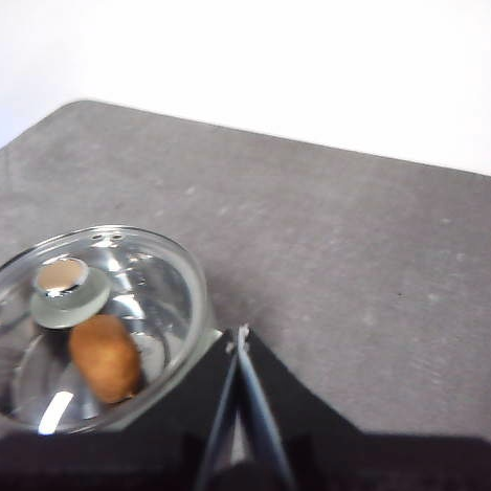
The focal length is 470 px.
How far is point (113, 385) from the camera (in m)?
0.449
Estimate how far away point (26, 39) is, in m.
1.015
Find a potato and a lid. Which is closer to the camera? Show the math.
Potato: pixel (106, 356), depth ≈ 44.8 cm
Lid: pixel (40, 363), depth ≈ 50.7 cm
Depths: 44.8 < 50.7
Answer: potato
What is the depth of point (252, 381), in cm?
9.8
